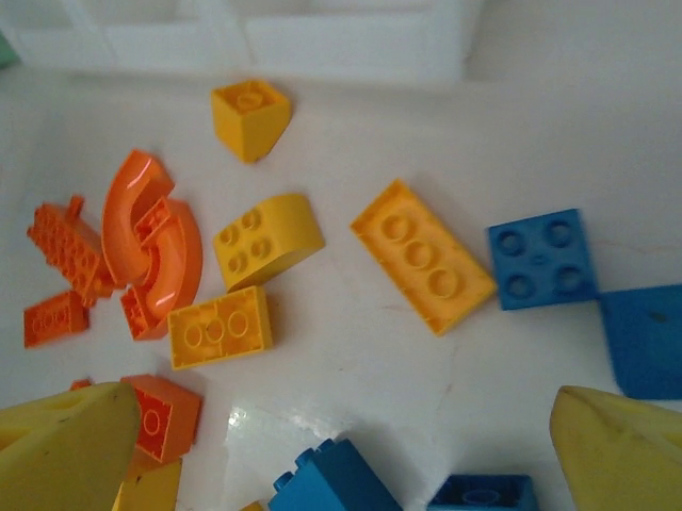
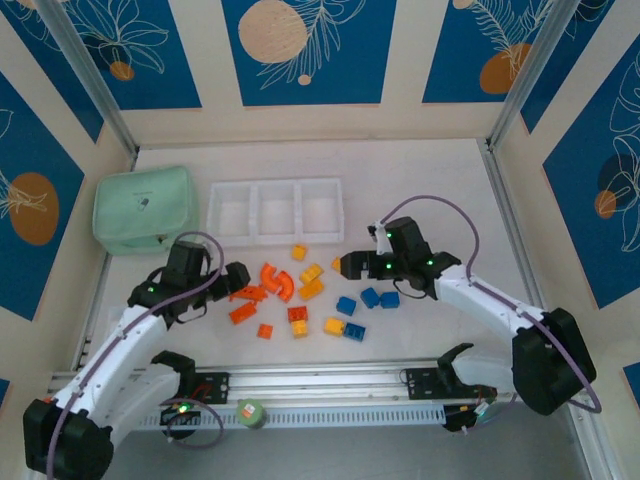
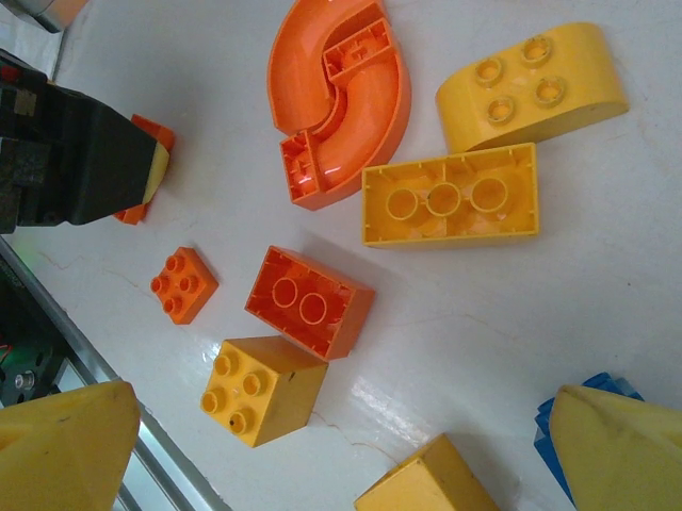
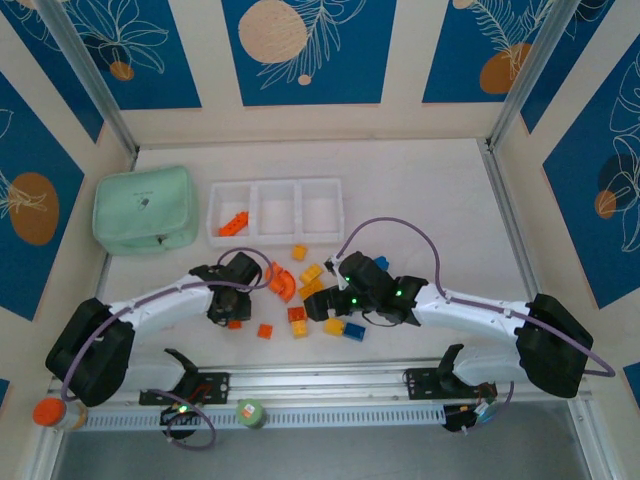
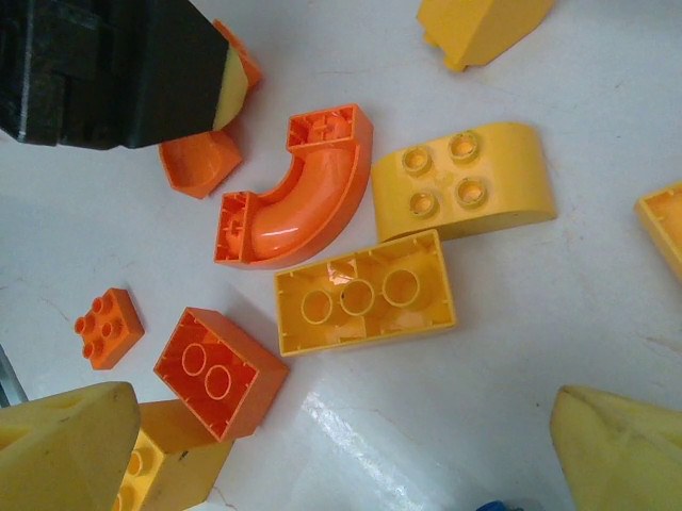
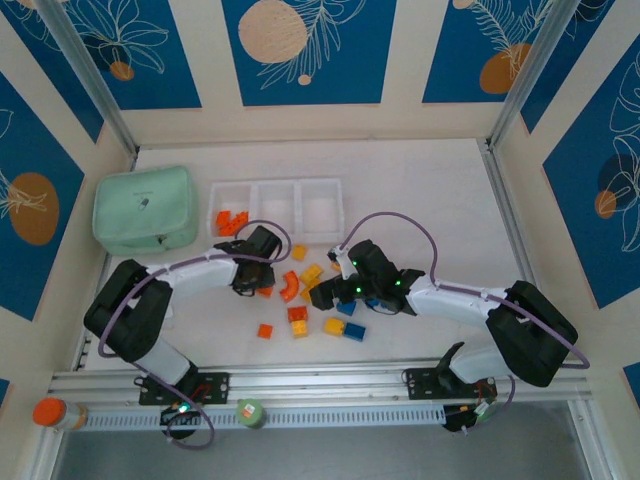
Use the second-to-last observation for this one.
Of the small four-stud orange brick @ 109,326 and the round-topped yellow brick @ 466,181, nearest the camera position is the round-topped yellow brick.
